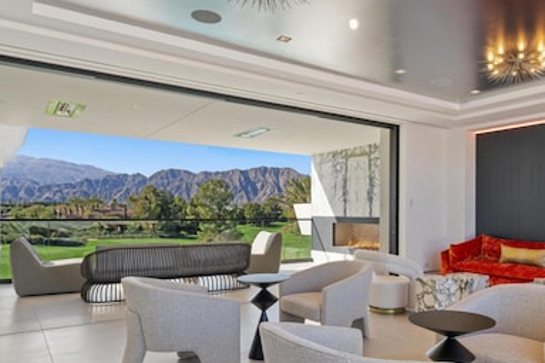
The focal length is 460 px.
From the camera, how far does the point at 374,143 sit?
1103 cm

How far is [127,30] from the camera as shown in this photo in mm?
4856

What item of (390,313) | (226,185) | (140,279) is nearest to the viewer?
(140,279)

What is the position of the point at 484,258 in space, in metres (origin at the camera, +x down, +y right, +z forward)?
(1.33, 3.69, 7.41)

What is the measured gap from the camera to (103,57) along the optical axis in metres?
5.25

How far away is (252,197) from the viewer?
14989 mm

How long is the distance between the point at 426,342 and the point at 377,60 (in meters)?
3.28

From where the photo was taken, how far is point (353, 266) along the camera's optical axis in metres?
4.43

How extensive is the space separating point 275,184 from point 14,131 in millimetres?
6888

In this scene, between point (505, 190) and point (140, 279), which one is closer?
point (140, 279)

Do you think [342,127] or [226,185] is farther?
[226,185]

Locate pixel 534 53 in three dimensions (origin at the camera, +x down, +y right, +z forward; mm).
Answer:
(-1470, 2996, 4962)

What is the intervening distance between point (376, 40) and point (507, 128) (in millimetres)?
4372

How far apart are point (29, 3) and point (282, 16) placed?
2.08 meters

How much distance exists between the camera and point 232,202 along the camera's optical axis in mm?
14664

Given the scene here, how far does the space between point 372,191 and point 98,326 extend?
7704mm

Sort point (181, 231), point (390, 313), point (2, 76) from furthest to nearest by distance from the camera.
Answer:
point (181, 231), point (2, 76), point (390, 313)

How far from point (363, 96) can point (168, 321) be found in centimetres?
443

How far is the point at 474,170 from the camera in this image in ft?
27.4

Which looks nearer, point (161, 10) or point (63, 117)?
point (161, 10)

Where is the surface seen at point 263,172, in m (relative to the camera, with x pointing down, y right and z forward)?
(-0.25, -0.20, 15.14)

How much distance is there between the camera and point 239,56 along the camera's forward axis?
17.7 feet

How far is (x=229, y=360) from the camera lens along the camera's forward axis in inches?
136
